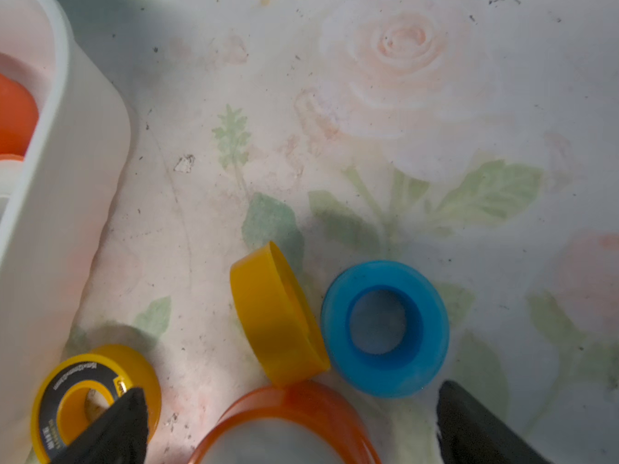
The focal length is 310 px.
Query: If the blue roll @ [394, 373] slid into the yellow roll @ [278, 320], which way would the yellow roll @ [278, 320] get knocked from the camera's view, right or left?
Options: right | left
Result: left
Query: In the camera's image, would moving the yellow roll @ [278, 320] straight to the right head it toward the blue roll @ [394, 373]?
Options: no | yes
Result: yes
